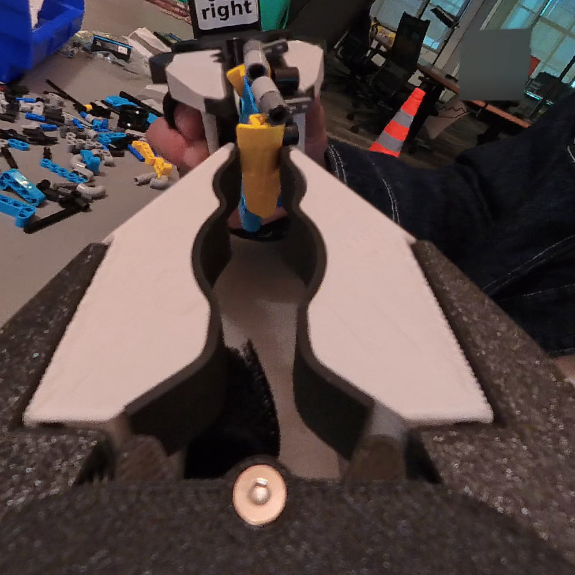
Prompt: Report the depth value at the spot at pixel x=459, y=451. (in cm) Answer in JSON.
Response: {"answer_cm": 6.6}

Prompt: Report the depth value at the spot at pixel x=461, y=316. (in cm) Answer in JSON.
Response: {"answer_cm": 8.3}

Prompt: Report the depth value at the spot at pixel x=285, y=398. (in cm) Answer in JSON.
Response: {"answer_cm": 29.0}

